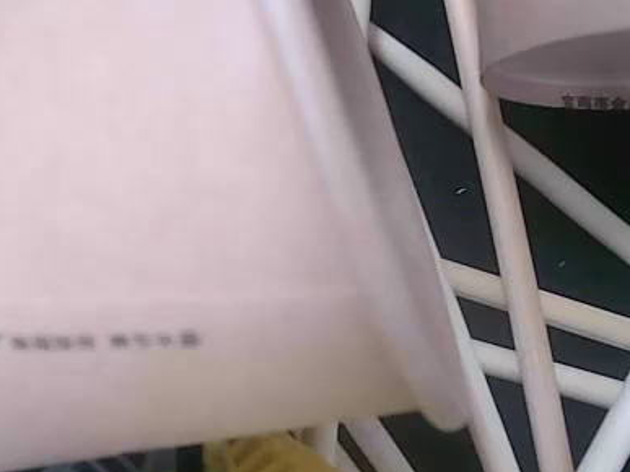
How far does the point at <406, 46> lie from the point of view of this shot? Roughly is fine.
152 millimetres

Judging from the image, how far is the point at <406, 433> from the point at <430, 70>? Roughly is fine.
71 millimetres

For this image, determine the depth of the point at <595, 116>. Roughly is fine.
153 millimetres

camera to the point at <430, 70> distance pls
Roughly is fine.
149 millimetres

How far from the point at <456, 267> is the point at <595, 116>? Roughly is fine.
41 millimetres

